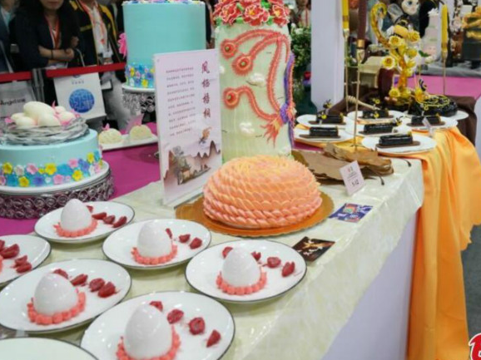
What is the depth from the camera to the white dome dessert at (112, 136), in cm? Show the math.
Edge pixels: (99, 138), (122, 135)
Actual span parallel to the image plane: about 7.1 cm
Span in the image = sqrt((122 - 99)^2 + (138 - 135)^2) = 23 px
Focal length: about 480 px
Distance from the camera = focal length * actual span / span in the image = 480 * 7.1 / 23 = 148.2 cm
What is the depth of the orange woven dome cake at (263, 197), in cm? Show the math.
Edge pixels: (202, 195), (320, 188)
Actual span parallel to the image plane: about 20.8 cm
Span in the image = sqrt((320 - 202)^2 + (195 - 188)^2) = 118 px
Distance from the camera = focal length * actual span / span in the image = 480 * 20.8 / 118 = 84.6 cm
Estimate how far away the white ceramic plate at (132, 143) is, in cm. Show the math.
Edge pixels: (100, 145), (157, 137)
Actual span parallel to the image plane: about 16.9 cm
Span in the image = sqrt((157 - 100)^2 + (145 - 137)^2) = 58 px
Distance from the camera = focal length * actual span / span in the image = 480 * 16.9 / 58 = 139.9 cm
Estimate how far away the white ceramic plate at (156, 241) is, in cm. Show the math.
Edge pixels: (103, 244), (210, 244)
Actual span parallel to the image plane: about 17.0 cm
Span in the image = 210 - 103 = 107 px
Distance from the camera = focal length * actual span / span in the image = 480 * 17.0 / 107 = 76.3 cm
